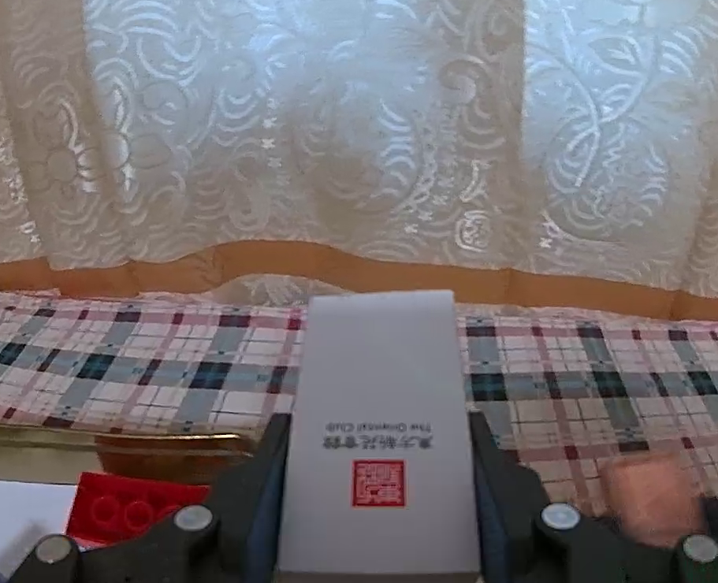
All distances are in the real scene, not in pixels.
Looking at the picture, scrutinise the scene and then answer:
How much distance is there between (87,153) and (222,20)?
0.420 ft

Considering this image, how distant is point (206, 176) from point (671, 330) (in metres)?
0.37

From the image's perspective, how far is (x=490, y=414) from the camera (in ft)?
0.86

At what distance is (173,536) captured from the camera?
7.0cm

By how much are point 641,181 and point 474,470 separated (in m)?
0.27

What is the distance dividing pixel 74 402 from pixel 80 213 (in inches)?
5.56

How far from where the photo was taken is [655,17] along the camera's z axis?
21.5cm

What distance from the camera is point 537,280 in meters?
0.34

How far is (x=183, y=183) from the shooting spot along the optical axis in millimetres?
311

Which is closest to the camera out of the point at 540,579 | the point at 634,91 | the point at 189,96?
the point at 540,579

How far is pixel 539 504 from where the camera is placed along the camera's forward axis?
0.08m

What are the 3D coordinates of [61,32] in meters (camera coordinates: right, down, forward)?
(-0.189, -0.165, 0.231)

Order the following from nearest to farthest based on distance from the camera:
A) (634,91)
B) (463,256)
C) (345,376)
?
(345,376), (634,91), (463,256)

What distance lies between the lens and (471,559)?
81mm

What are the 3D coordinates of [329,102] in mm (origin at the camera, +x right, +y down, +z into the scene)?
(-19, -120, 288)

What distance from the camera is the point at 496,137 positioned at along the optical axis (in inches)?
10.85

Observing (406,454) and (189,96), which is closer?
(406,454)

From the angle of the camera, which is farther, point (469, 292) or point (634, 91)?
point (469, 292)

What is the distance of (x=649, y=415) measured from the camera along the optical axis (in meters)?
0.26

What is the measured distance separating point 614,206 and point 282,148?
230 mm

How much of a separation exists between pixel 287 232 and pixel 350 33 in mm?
148

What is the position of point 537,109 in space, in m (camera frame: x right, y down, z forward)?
(0.109, -0.113, 0.268)

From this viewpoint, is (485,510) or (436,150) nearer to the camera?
(485,510)
